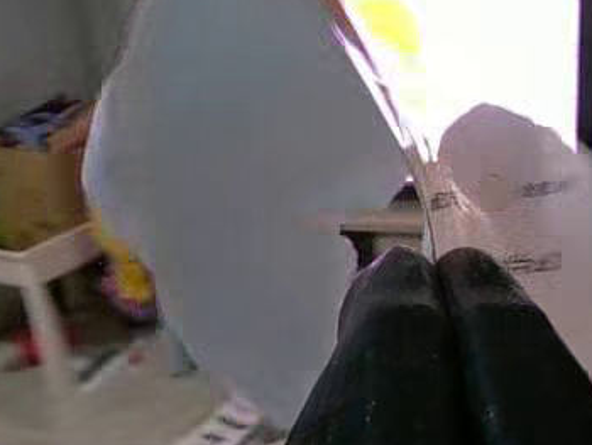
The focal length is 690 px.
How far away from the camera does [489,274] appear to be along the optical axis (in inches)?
3.29

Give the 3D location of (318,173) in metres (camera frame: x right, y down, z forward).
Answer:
(0.005, -0.010, 0.146)

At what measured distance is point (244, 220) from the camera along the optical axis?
14.9 cm

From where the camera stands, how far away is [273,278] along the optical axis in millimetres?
153

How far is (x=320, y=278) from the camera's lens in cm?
15.1

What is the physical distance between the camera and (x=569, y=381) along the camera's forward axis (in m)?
0.062

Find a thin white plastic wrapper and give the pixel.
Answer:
(246, 151)

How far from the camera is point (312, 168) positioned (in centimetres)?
14.6

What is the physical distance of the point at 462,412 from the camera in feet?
0.204

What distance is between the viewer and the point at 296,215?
149 mm
